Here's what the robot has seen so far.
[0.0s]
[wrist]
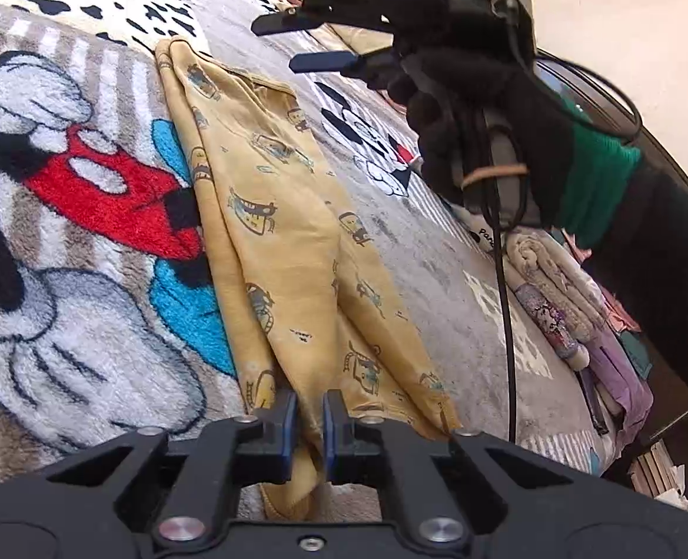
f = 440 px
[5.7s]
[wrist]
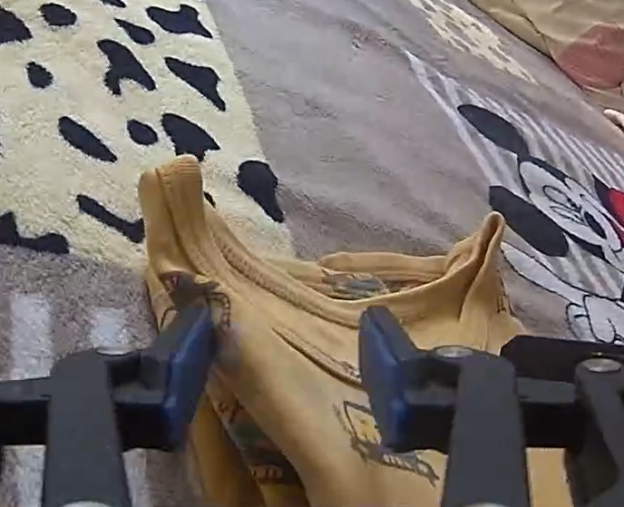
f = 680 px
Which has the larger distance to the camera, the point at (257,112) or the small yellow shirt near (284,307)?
point at (257,112)
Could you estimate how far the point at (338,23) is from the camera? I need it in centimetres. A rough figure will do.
48
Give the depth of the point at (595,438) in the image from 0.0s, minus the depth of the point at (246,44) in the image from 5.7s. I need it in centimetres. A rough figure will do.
19
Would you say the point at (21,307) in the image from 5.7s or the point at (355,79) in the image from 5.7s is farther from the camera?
point at (355,79) in the image from 5.7s
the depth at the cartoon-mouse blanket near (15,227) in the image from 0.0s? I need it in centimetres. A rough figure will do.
12
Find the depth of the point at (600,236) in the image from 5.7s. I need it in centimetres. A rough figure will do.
46
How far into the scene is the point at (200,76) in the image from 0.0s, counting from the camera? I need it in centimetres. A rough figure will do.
29
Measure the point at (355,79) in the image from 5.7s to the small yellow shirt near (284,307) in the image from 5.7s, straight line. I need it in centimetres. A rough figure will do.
25
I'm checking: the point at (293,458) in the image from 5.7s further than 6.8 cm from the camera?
yes
